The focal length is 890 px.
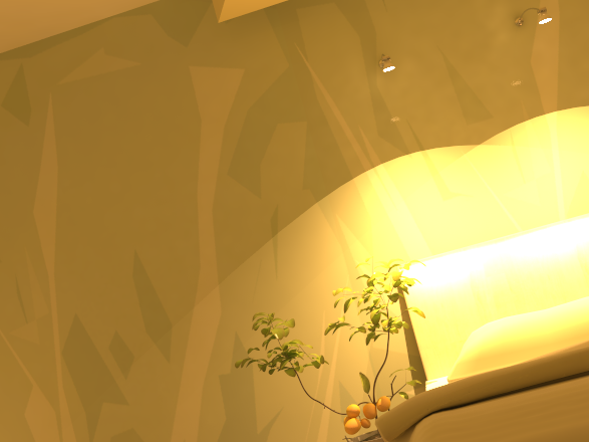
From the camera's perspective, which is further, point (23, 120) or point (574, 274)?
point (23, 120)

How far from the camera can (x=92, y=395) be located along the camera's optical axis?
4.15 m

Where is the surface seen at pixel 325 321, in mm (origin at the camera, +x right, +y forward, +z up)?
(141, 4027, -458)

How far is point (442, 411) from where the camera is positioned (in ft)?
7.84

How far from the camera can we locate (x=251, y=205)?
412 cm

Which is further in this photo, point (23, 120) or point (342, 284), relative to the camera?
point (23, 120)

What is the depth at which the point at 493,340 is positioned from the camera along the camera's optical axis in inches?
130

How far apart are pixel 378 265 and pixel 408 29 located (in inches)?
42.2

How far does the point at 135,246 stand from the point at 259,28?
1.17 m

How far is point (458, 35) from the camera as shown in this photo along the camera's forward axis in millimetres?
4053

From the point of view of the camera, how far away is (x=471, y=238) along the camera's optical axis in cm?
397

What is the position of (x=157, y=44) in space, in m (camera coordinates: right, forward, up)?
(-0.65, 4.25, 0.83)

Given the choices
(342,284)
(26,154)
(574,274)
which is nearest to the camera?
(574,274)

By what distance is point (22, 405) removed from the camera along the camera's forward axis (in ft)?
13.7

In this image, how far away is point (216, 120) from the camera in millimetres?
4177

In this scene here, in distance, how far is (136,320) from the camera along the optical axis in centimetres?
415

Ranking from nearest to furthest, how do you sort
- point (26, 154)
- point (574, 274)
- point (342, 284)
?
point (574, 274) < point (342, 284) < point (26, 154)

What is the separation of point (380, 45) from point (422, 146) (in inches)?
19.6

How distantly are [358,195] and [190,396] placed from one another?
121cm

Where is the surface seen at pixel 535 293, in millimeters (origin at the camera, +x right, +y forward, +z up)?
(1009, 3748, -306)

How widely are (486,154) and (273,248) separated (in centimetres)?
104

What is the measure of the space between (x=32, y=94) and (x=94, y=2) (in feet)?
1.87

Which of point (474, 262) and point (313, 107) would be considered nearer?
point (474, 262)
